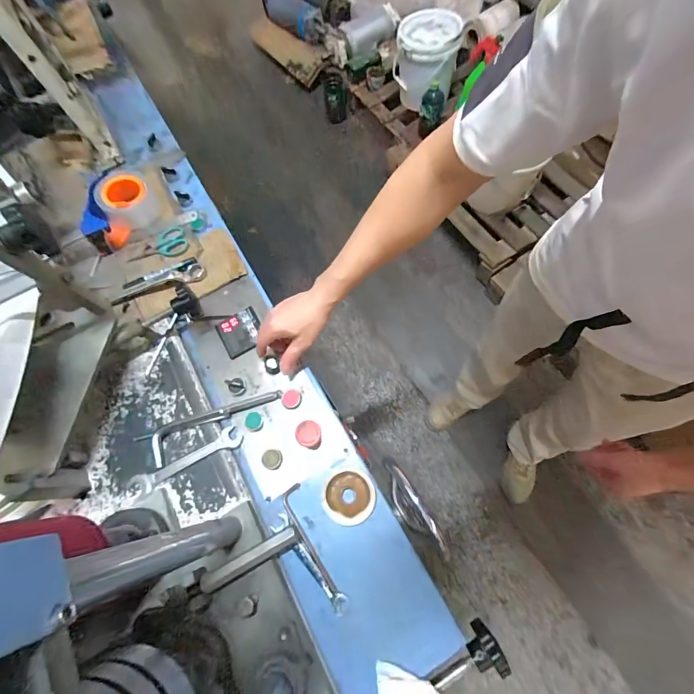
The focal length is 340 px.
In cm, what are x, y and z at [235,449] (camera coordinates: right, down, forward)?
(-16.8, 15.5, 52.0)

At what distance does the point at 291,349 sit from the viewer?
51.9 centimetres

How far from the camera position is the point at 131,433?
1.771 feet

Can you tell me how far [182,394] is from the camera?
0.558m

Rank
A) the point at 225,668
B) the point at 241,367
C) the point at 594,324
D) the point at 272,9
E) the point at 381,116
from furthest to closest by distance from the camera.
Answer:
the point at 272,9
the point at 381,116
the point at 241,367
the point at 594,324
the point at 225,668

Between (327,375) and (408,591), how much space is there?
93.9 centimetres

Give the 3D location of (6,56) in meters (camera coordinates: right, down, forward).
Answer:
(-0.592, -0.505, 0.598)

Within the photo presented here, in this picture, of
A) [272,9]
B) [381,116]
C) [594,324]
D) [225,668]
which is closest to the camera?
[225,668]

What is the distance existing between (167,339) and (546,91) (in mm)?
595

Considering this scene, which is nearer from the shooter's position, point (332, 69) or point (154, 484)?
point (154, 484)

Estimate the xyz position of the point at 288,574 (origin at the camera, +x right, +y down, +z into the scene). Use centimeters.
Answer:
(-7.8, 30.5, 46.1)

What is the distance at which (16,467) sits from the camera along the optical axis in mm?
463

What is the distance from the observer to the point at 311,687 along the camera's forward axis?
413mm

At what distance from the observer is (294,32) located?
6.477ft

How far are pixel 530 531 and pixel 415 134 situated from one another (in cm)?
165.2

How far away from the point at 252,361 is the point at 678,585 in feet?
4.710

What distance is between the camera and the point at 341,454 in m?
0.515

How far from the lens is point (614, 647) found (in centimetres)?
103.7

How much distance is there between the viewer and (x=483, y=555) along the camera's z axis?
1110 millimetres

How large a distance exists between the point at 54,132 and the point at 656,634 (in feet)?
6.668

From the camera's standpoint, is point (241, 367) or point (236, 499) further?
point (241, 367)

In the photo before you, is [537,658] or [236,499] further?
[537,658]

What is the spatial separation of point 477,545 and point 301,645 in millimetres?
904
